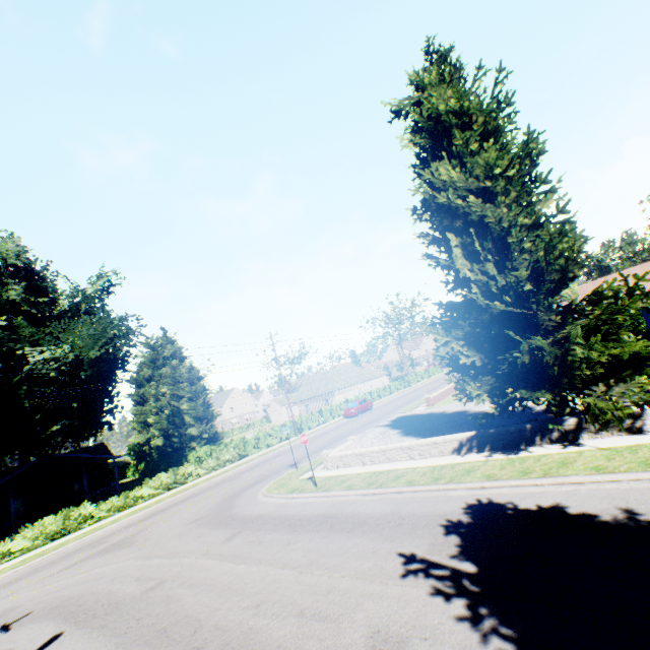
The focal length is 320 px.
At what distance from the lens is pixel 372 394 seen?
1998 inches

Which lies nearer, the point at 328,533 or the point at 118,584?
the point at 328,533

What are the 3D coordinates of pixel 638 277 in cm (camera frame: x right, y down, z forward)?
(906, -137, 940)

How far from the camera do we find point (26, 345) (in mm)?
24062

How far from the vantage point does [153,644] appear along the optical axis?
6766 mm

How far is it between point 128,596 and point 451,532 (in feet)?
30.4

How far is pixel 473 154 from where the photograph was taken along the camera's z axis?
11844mm

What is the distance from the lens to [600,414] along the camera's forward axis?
9.30 m

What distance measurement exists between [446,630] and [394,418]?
22784mm

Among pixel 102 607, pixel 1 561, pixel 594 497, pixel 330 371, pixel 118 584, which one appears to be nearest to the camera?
pixel 594 497

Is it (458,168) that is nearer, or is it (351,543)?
(351,543)

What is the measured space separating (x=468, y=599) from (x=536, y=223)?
1091cm

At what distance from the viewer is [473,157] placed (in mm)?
11945

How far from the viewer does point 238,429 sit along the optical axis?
78.4 metres

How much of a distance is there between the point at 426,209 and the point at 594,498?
419 inches

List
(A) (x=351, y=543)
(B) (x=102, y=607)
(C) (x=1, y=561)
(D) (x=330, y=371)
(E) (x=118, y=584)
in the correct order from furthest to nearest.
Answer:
(D) (x=330, y=371), (C) (x=1, y=561), (E) (x=118, y=584), (B) (x=102, y=607), (A) (x=351, y=543)

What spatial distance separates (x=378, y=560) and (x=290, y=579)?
83.9 inches

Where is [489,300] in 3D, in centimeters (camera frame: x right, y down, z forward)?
(590, -90, 1170)

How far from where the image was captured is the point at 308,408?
208 ft

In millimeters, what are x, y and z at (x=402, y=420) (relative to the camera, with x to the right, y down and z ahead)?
(5995, 7406, 25078)

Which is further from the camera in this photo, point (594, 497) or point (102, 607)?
point (102, 607)

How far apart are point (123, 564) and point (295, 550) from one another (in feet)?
25.6

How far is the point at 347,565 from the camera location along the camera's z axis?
7.50 m
